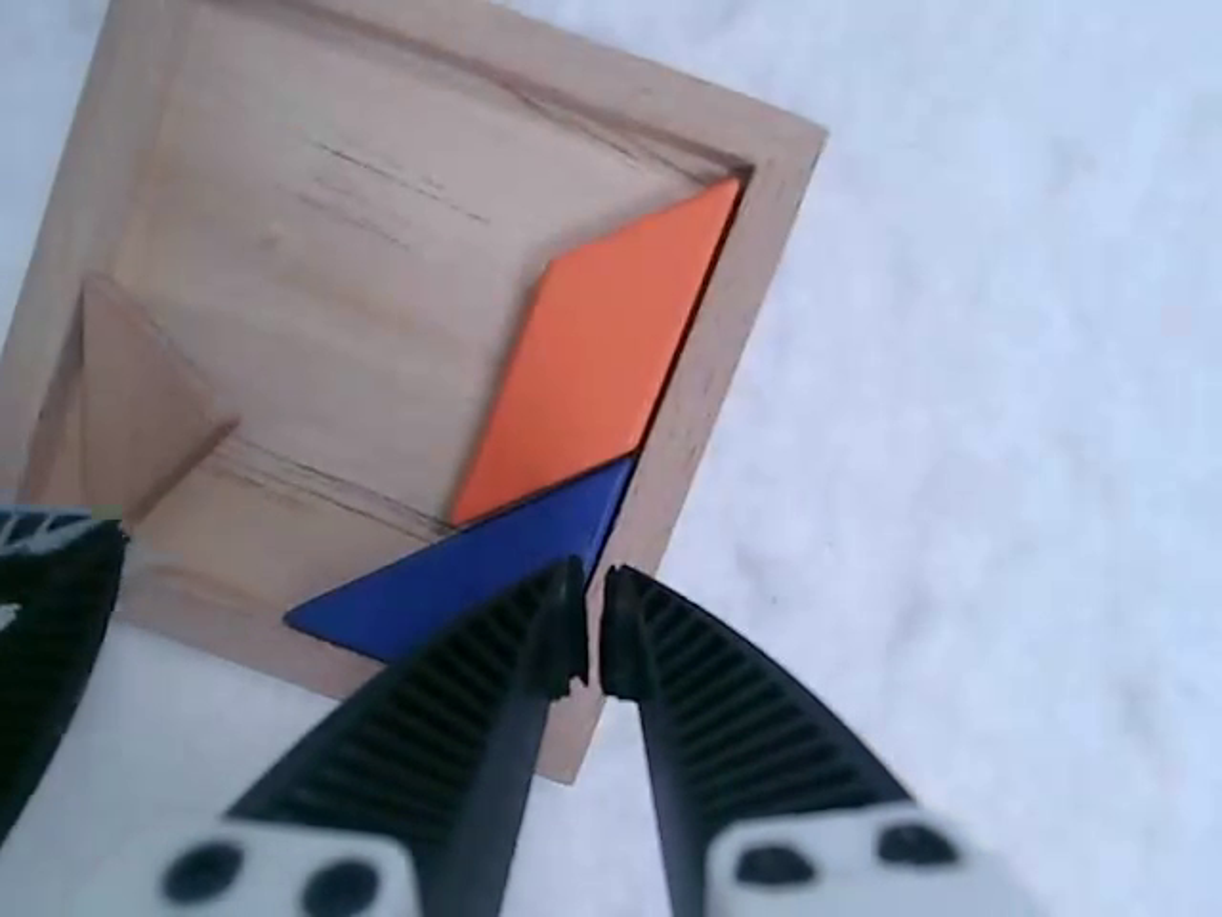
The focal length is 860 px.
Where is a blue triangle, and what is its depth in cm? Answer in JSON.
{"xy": [468, 562], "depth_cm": 14.9}
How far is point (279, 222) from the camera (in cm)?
15.3
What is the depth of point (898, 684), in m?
0.16
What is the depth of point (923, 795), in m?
0.16
